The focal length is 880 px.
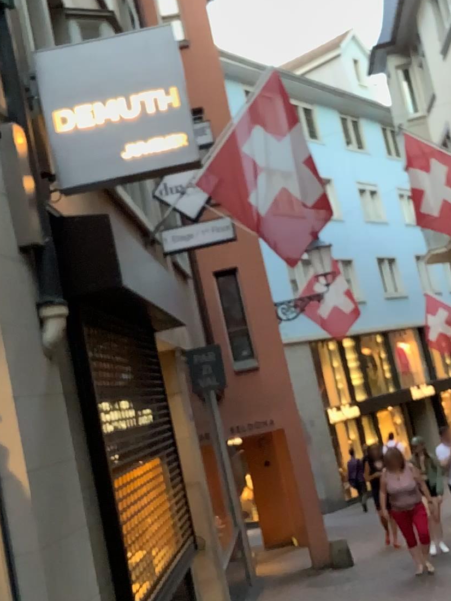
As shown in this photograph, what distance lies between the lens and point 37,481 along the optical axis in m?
3.80

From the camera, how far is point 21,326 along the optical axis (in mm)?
4034

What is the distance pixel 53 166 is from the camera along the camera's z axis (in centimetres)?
477

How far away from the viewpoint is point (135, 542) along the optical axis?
16.1 feet

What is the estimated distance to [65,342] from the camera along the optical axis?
4368 millimetres

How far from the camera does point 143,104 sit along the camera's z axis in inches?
190

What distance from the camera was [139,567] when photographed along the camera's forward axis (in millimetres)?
4905

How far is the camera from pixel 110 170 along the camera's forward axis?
486cm

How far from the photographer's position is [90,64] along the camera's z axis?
4.90 meters
